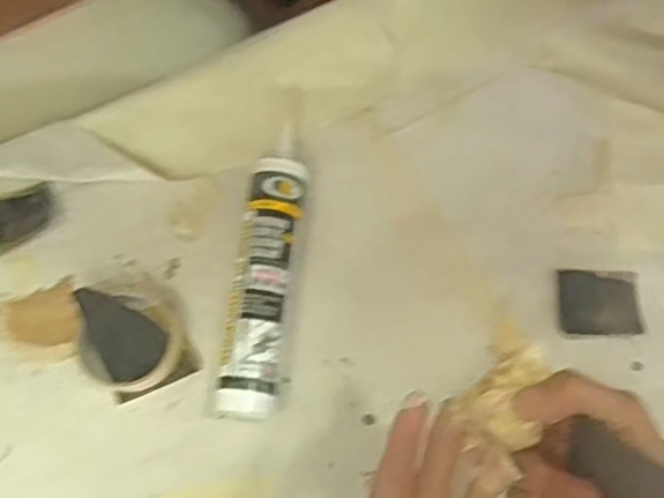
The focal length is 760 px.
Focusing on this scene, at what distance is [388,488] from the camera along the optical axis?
0.385 metres

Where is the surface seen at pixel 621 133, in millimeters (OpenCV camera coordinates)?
(261, -104, 683)

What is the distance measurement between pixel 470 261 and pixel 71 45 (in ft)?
1.402

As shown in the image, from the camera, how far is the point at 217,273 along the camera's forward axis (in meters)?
0.660

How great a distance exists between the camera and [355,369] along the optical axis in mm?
631

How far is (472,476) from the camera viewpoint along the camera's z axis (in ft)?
1.312

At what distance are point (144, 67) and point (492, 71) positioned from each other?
1.083 ft

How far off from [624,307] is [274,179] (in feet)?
1.025

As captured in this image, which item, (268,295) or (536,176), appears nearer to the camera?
(268,295)

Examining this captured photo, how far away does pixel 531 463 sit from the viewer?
415mm

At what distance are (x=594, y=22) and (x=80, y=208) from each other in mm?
496

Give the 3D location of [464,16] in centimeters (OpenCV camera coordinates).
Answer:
(12.3, -21.5, 70.4)

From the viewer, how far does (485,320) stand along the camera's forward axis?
643mm

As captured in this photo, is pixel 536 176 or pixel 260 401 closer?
pixel 260 401

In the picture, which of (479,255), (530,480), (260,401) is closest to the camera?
(530,480)

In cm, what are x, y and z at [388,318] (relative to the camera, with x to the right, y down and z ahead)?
(4.8, 5.9, 64.7)

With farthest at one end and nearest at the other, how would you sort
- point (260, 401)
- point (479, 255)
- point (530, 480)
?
1. point (479, 255)
2. point (260, 401)
3. point (530, 480)

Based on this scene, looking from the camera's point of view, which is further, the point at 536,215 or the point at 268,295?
the point at 536,215

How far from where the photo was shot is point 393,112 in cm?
69.2

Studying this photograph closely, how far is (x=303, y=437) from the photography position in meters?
0.616

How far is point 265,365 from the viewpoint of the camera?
0.592m

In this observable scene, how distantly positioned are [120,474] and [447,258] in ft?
1.069

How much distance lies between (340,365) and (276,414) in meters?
0.065
